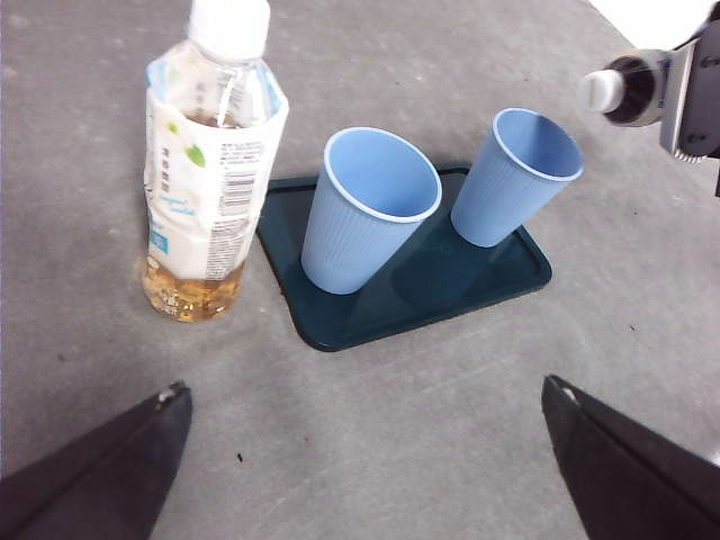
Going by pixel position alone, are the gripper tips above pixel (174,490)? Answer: Yes.
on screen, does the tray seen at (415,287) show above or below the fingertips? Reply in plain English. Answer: The tray seen at (415,287) appears above the fingertips in the image.
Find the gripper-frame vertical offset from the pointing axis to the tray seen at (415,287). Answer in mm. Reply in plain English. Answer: For the arm to point straight at the tray seen at (415,287), its up/down shift in the gripper's frame is 95 mm down.
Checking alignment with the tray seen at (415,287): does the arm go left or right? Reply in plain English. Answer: With respect to the fingers, the tray seen at (415,287) is located on the right.
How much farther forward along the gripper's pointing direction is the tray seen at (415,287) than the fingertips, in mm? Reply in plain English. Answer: For the fingertips to be even with the tray seen at (415,287), the arm must advance 298 mm.
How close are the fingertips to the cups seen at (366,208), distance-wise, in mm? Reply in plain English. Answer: Measured from the fingertips, the cups seen at (366,208) is 197 mm away.
